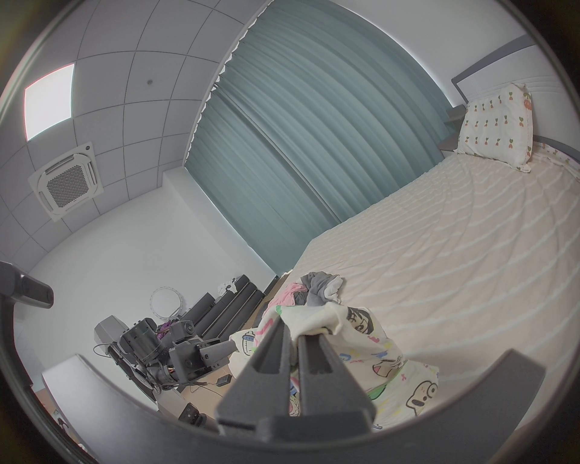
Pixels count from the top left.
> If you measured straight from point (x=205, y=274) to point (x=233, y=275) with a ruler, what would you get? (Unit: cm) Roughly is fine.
About 50 centimetres, straight-line.
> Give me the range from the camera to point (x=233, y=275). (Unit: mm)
2694 millimetres or so.
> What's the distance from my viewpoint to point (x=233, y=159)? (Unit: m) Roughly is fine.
2.03 metres.
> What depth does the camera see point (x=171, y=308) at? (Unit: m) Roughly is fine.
It's 1.85 metres away.
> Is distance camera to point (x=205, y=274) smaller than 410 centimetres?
Yes
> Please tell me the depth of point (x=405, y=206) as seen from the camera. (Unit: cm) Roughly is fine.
Around 82 centimetres.
